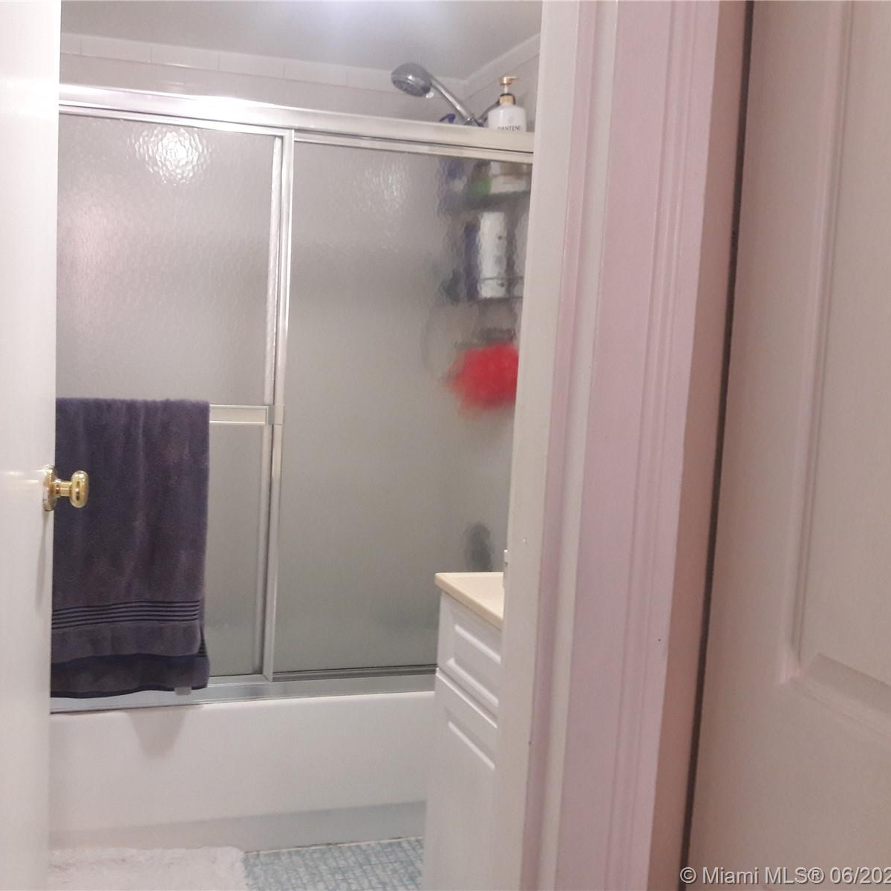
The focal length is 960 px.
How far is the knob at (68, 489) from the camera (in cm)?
144.8
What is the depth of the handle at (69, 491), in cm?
144.8
